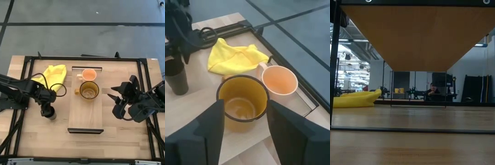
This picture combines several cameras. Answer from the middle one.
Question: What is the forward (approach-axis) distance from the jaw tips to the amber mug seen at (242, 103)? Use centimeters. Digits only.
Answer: 26.2

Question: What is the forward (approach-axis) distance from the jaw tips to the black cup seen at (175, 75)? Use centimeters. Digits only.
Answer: 35.7

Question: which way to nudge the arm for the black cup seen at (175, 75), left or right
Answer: left

